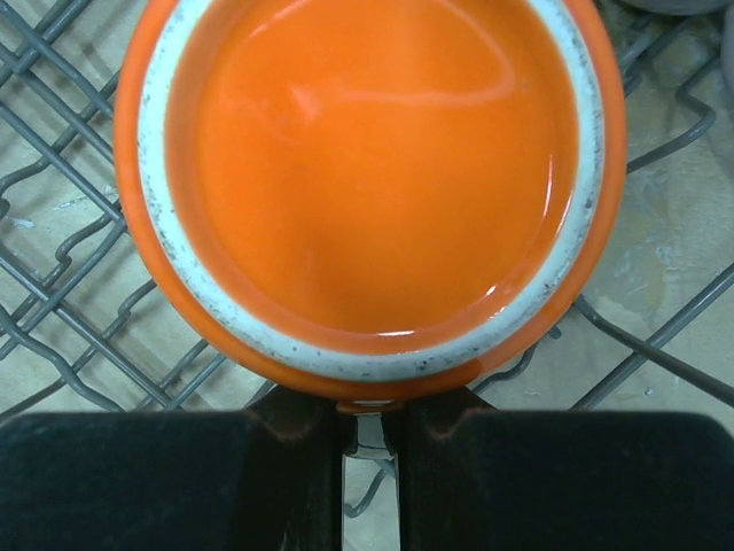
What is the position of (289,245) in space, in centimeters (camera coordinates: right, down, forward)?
(-1.5, -0.7, 8.1)

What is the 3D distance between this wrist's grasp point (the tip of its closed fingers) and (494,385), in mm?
64

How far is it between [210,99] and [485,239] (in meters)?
0.054

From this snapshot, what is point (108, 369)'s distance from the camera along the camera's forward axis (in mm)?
178

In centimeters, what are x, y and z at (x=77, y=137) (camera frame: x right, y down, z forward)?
(-11.0, -5.3, 16.4)

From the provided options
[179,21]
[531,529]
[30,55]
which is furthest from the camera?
[30,55]

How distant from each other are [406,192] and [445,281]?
0.018 m

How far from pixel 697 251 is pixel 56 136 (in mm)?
247

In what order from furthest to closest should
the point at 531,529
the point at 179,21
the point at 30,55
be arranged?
1. the point at 30,55
2. the point at 179,21
3. the point at 531,529

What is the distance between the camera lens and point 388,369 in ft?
0.258

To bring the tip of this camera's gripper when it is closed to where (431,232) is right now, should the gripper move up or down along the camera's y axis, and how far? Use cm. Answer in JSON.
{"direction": "up", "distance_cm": 2.5}

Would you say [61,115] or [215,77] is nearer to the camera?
[215,77]

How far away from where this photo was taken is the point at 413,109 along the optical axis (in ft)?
0.263

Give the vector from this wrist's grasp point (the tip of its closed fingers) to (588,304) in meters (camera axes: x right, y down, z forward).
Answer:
(0.085, -0.007, 0.026)

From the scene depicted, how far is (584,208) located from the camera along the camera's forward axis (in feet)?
0.252

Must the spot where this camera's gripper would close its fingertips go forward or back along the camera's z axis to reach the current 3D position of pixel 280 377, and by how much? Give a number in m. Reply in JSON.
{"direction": "back", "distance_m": 0.070}

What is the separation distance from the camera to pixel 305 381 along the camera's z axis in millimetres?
80

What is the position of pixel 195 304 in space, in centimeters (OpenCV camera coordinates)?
(-3.0, 0.4, 7.5)

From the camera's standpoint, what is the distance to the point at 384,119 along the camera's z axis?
0.080 metres

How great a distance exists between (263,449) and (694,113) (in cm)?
19.4

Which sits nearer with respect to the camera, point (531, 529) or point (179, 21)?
point (531, 529)

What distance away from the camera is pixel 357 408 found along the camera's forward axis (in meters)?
0.090

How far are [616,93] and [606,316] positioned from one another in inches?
4.85

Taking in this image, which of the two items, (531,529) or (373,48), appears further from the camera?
(373,48)

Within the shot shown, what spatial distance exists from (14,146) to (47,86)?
2.5 centimetres

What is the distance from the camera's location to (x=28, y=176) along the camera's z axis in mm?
166

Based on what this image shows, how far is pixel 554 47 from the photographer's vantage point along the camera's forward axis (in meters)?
0.073
